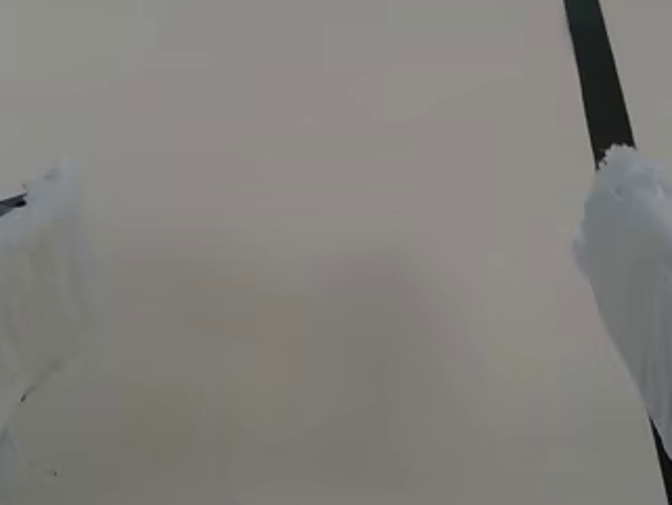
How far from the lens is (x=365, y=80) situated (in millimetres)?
406

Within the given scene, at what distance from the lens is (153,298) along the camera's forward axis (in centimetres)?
33.6

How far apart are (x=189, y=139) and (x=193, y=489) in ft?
0.545

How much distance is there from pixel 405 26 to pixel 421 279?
161 mm

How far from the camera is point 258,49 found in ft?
1.384

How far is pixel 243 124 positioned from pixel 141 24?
0.096 meters

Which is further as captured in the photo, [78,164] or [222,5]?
[222,5]

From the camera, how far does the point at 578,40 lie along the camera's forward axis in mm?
419

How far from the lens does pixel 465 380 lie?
0.308 meters

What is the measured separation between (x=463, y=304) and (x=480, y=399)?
41 mm

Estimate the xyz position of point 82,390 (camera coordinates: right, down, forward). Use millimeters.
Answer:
(-93, 51, 312)

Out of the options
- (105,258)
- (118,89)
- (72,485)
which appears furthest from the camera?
(118,89)

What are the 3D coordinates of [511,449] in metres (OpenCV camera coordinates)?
(0.062, 0.070, 0.291)

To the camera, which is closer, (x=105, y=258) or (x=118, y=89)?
(x=105, y=258)

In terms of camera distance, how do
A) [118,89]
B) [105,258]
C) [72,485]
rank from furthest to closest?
1. [118,89]
2. [105,258]
3. [72,485]

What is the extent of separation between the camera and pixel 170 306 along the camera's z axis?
1.092ft

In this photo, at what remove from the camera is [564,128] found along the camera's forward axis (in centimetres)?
38.2

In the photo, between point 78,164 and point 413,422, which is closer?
point 413,422

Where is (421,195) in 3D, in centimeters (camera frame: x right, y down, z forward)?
(3.8, -2.5, 36.1)

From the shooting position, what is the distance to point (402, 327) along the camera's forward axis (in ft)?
1.058

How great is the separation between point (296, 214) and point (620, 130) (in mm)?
159

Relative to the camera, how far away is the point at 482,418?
0.980 feet

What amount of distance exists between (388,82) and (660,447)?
21.3 cm
